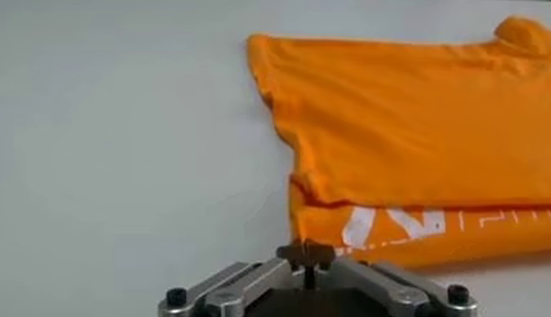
The lettering near (383, 221) has a depth from the camera of 0.269 metres.
Along the camera's viewing axis, the spot at pixel (12, 136) is 0.309 metres out.
Seen from the camera, the spot at pixel (247, 113) lies at a depth of 0.359 metres.
The depth of the spot at pixel (291, 13) is 0.556 metres.
Comparing how far the spot at pixel (409, 91) and the spot at pixel (492, 45) are from the camera, the nearer is the spot at pixel (409, 91).
The range from the camera to the spot at pixel (243, 135) is 0.334 metres.
The distance between the lens and the spot at pixel (53, 205) is 0.260 metres.
